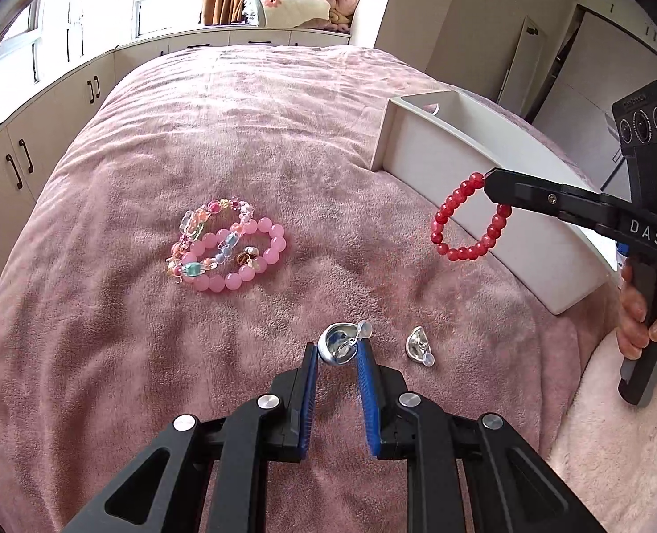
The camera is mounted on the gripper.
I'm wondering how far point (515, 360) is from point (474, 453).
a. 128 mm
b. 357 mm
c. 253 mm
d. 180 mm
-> d
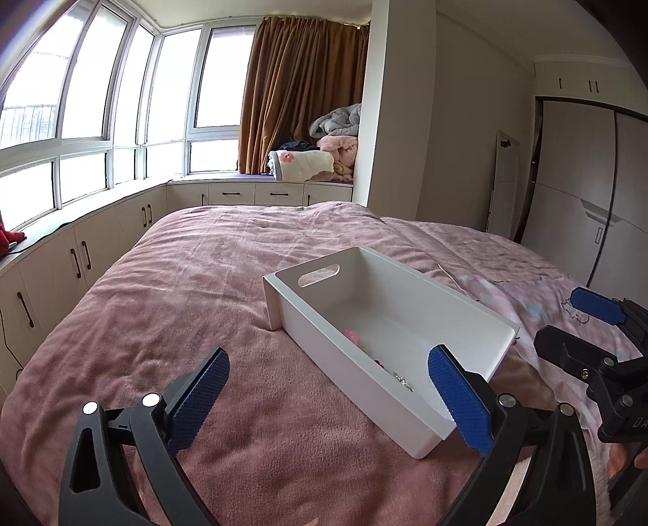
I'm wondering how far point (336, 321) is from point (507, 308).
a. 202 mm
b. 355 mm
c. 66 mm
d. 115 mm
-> b
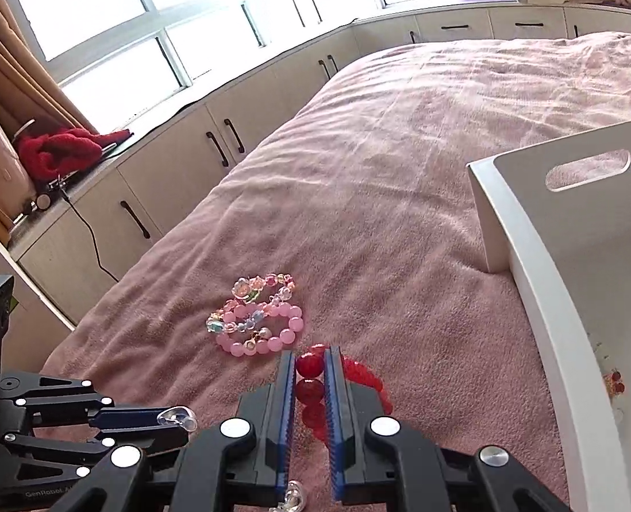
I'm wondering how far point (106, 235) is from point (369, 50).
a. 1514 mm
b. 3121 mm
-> a
